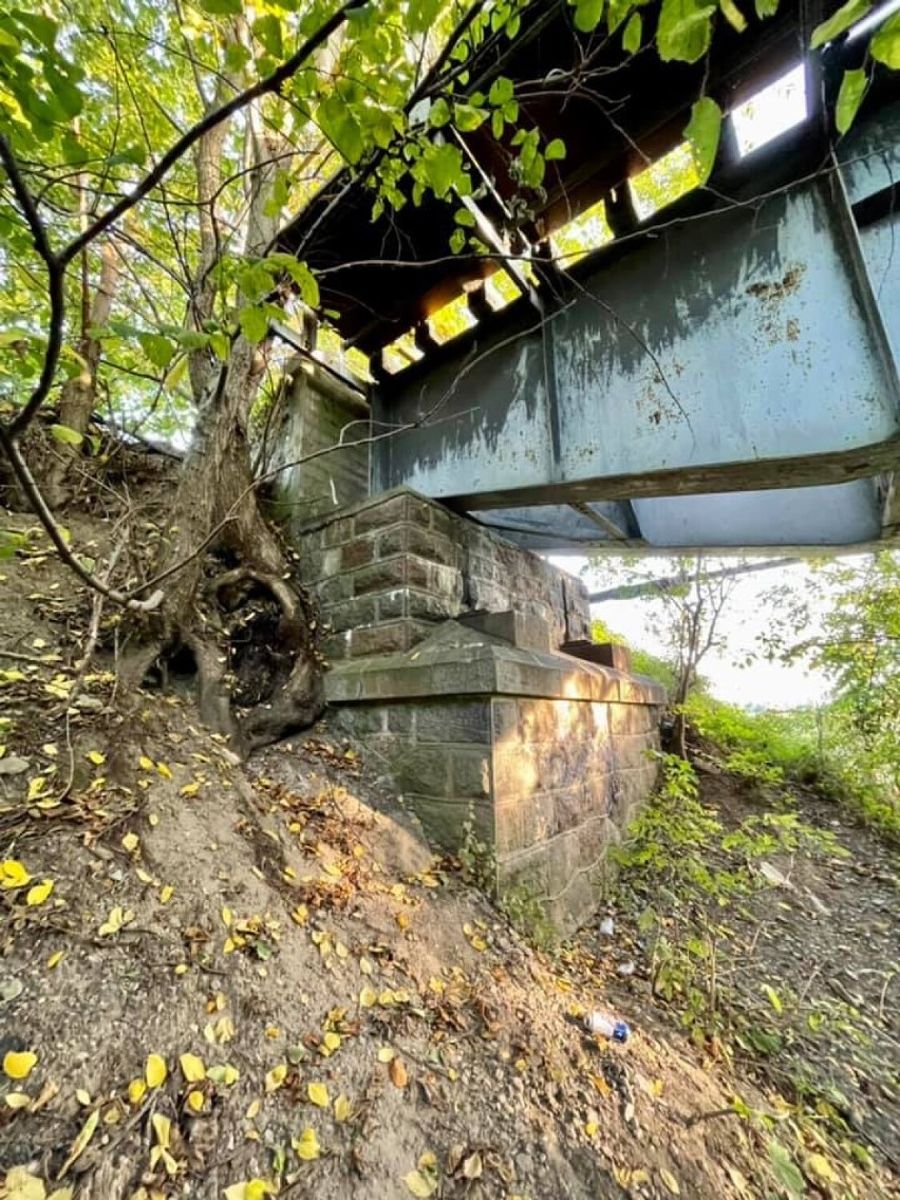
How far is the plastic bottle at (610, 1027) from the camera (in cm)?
178.4
